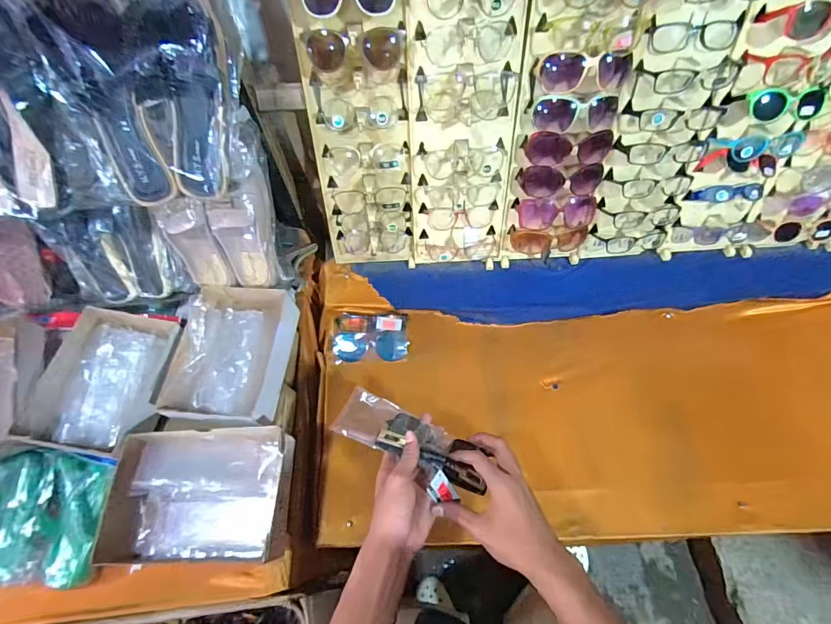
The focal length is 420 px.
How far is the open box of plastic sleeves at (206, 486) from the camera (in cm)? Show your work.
Opposite edges: (108, 495), (289, 495)
Physical size ≈ 25.5 cm
Size in the image = 289 − 108 = 181 px
Distance = focal length × physical size ÷ size in the image = 420 × 25.5 ÷ 181 = 59.2 cm
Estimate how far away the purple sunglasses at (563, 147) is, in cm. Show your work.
Opposite edges: (523, 149), (612, 147)
Physical size ≈ 14.7 cm
Size in the image = √((612 − 523)² + (149 − 147)²) = 89 px
Distance = focal length × physical size ÷ size in the image = 420 × 14.7 ÷ 89 = 69.4 cm
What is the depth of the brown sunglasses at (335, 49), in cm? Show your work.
Opposite edges: (306, 52), (403, 48)
Physical size ≈ 13.8 cm
Size in the image = √((403 − 306)² + (52 − 48)²) = 97 px
Distance = focal length × physical size ÷ size in the image = 420 × 13.8 ÷ 97 = 59.8 cm
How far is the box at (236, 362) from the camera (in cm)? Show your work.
Opposite edges: (157, 406), (291, 293)
Physical size ≈ 28.9 cm
Size in the image = √((291 − 157)² + (406 − 293)²) = 175 px
Distance = focal length × physical size ÷ size in the image = 420 × 28.9 ÷ 175 = 69.4 cm
